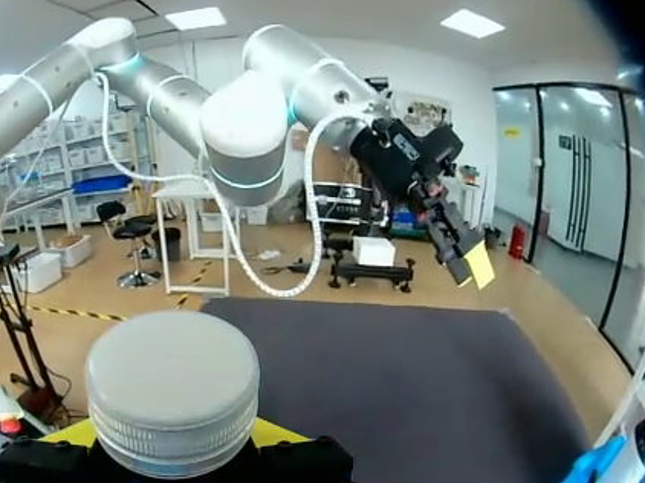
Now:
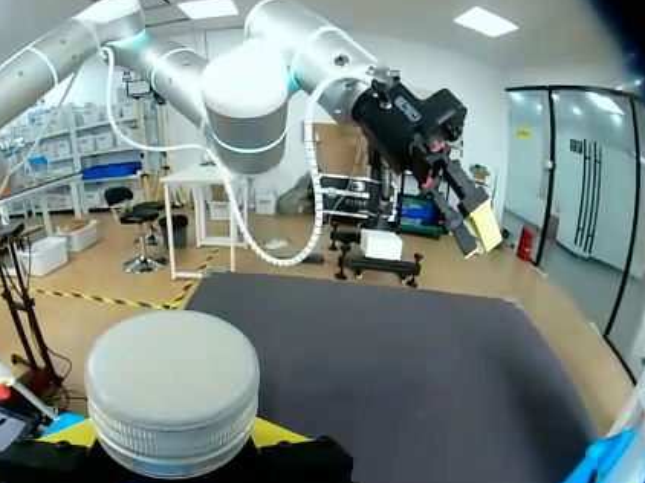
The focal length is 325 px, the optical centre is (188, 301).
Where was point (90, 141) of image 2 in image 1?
[81, 155]
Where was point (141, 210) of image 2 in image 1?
[134, 224]
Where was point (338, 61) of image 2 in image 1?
[338, 98]
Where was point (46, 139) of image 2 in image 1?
[37, 153]
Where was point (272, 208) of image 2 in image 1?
[264, 217]
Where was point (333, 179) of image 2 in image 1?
[325, 187]
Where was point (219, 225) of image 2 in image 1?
[212, 237]
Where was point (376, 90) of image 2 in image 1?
[376, 129]
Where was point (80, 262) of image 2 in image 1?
[74, 277]
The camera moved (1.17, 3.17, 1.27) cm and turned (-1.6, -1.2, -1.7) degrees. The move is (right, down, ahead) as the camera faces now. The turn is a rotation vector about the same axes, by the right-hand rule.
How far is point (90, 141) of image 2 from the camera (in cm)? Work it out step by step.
In image 1: (81, 155)
Lens distortion: too large to triangulate
Depth by eye ≈ 385.7 cm
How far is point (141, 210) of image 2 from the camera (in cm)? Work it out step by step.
In image 1: (134, 224)
Lens distortion: small
With the camera's turn undone = (134, 224) rotated by (1.6, 1.2, 1.7) degrees = (143, 213)
Shift in y = 213 − 210 = 3 px, too small to triangulate
Depth by eye ≈ 251.1 cm
